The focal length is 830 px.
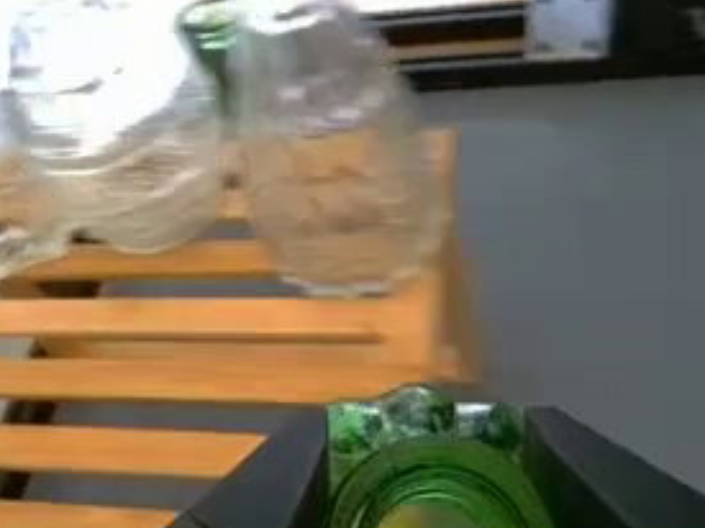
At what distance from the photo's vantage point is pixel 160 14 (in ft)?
0.92

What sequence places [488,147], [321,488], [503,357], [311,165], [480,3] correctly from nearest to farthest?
[321,488], [311,165], [503,357], [488,147], [480,3]

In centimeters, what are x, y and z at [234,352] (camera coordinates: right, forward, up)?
(-4.0, 28.2, -3.0)

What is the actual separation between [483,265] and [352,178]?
9.91 inches

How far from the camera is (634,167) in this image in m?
0.52

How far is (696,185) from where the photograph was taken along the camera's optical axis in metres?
0.50

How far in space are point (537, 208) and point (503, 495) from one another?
17.34 inches

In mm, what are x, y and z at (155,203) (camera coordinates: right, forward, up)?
(-70, 295, 21)

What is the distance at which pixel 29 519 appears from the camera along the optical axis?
0.25m

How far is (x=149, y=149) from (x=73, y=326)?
0.239 ft

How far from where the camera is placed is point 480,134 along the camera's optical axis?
563mm

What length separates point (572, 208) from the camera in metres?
0.51

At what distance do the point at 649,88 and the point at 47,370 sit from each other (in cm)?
43.5

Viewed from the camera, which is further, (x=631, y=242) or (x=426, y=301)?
(x=631, y=242)

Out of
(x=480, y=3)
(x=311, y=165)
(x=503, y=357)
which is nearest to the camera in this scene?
(x=311, y=165)

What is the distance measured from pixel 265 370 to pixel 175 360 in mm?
33

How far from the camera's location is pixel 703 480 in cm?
39.0

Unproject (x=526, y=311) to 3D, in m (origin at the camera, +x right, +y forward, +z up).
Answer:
(0.098, 0.468, -0.027)

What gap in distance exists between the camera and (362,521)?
0.09m

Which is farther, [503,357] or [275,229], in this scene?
[503,357]

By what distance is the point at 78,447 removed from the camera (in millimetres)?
268
